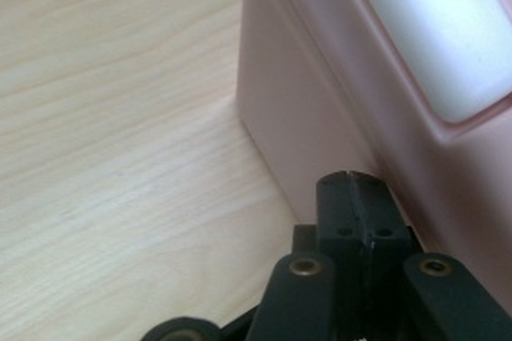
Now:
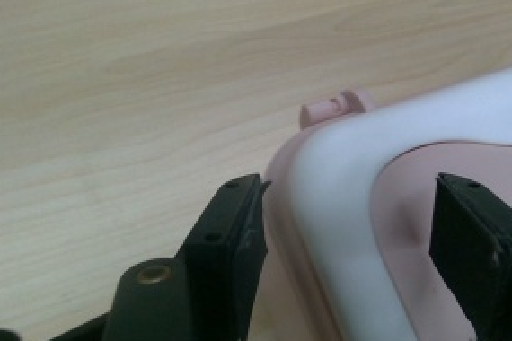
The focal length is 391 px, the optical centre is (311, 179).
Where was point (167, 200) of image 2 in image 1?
[165, 94]
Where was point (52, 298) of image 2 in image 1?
[53, 218]
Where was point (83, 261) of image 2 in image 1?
[80, 173]
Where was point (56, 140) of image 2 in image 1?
[22, 43]
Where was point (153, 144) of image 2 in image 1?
[136, 35]
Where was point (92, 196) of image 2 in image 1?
[76, 100]
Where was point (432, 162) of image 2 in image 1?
out of view
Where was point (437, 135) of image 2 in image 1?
out of view
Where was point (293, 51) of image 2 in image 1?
out of view
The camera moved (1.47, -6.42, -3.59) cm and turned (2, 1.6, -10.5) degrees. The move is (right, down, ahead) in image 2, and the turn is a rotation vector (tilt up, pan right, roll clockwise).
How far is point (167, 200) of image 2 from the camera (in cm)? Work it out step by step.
Match in image 1: (165, 94)
Lens distortion: small
With the camera's turn undone = (165, 94) rotated by (-2, -1.6, 10.5) degrees = (171, 81)
Parallax in y = 81 - 200 = -119 px
Pixels from centre = 81 - 179 = -98 px
Depth = (focal length * move down - pixels from centre * move ahead) / parallax = (391 * (-6.42) - (-98) * (-3.59)) / (-119) = (-2510.22 - 351.82) / (-119) = -2862.04 / (-119) = 24.1 cm
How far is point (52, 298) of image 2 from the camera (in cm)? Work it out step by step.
Match in image 1: (53, 218)
Lens distortion: small
With the camera's turn undone = (53, 218) rotated by (-2, -1.6, 10.5) degrees = (32, 183)
Parallax in y = 183 - 298 = -115 px
Pixels from centre = 183 - 179 = 4 px
Depth = (focal length * move down - pixels from centre * move ahead) / parallax = (391 * (-6.42) - 4 * (-3.59)) / (-115) = (-2510.22 - (-14.36)) / (-115) = -2495.86 / (-115) = 21.7 cm
